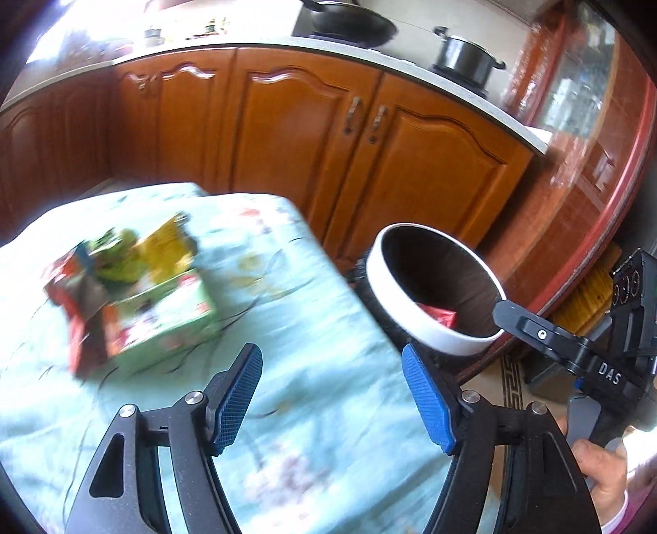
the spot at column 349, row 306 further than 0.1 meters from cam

yes

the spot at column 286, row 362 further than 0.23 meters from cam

no

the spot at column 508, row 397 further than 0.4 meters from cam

yes

